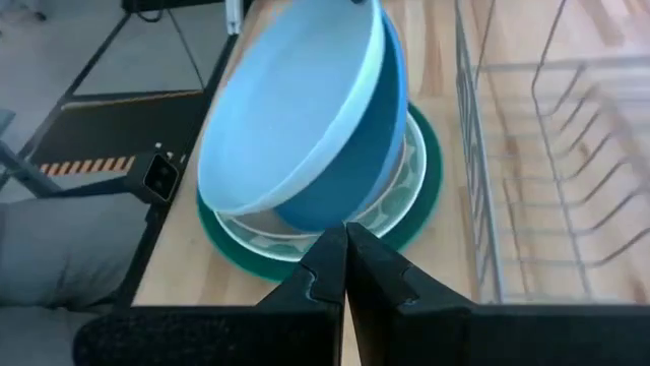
From the camera, the pale blue plate seen at 289,102 is more distant than the darker blue plate seen at 355,174 by 5.4 cm.
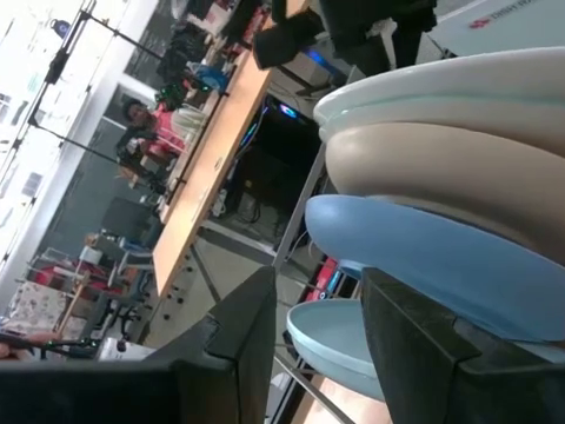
From the camera, the spot at pixel 256,48 is more distant than the light blue plates seen at 458,265 by 10.0 cm.
